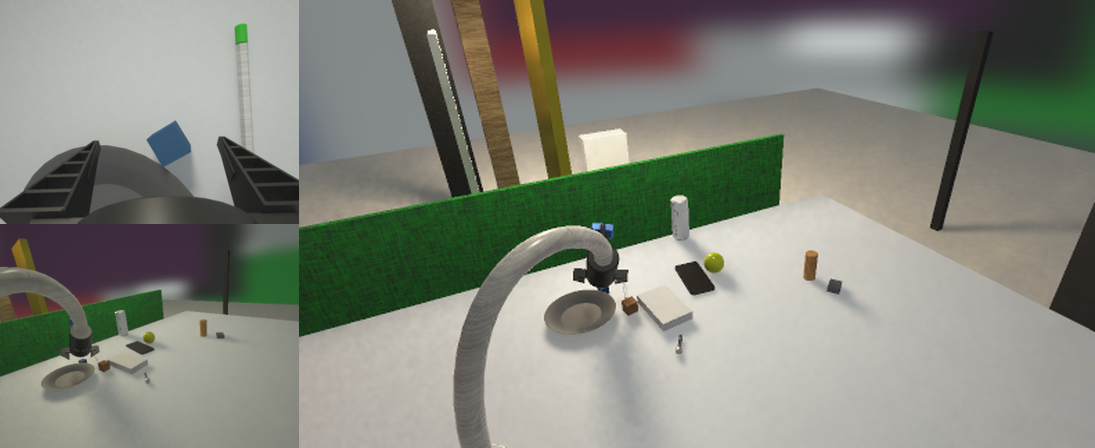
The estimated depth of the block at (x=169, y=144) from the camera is 13 cm.
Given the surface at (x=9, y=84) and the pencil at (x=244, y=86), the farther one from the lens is the surface at (x=9, y=84).
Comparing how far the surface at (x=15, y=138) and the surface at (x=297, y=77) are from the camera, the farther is the surface at (x=15, y=138).
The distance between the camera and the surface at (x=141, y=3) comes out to 15 cm.
